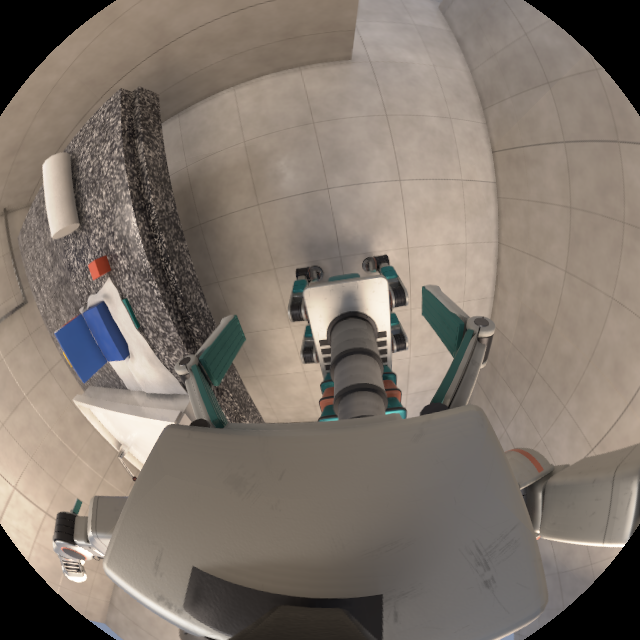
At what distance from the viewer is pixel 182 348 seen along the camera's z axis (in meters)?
0.571

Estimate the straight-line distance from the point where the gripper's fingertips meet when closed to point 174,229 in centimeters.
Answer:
59.3

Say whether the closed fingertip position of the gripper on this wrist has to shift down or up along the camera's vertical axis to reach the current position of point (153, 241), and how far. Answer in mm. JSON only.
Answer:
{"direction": "up", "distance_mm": 202}

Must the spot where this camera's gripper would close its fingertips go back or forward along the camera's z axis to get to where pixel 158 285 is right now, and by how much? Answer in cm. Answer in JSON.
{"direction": "forward", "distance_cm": 31.4}

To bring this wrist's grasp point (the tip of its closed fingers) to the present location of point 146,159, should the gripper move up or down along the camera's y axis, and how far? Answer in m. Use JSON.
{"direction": "up", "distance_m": 0.414}

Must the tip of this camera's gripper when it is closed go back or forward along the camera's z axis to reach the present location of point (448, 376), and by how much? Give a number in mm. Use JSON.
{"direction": "back", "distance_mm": 95}

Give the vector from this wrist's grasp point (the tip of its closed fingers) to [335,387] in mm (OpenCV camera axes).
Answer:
(35, 183, 414)

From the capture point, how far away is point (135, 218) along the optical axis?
39.5 cm

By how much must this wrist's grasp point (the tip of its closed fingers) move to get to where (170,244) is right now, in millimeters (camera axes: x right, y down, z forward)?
(-409, -199, 329)

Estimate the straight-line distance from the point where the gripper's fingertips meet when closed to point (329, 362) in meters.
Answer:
0.781

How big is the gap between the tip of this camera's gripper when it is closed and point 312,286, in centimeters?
62.0

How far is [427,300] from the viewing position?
0.150 m

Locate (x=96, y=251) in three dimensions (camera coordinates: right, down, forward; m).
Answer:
(-0.675, -0.207, 0.431)

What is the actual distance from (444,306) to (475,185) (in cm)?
145.0

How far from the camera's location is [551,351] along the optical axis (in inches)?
29.66

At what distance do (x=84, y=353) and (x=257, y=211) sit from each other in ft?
3.590

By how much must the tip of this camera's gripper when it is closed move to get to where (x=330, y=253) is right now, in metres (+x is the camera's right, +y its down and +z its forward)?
(0.053, -0.374, 1.091)

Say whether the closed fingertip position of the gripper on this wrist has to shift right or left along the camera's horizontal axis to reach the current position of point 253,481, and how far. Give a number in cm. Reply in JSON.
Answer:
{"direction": "left", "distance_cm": 2.1}

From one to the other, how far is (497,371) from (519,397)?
0.315 meters

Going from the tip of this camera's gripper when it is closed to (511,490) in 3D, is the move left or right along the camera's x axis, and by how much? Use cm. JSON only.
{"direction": "right", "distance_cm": 3.1}
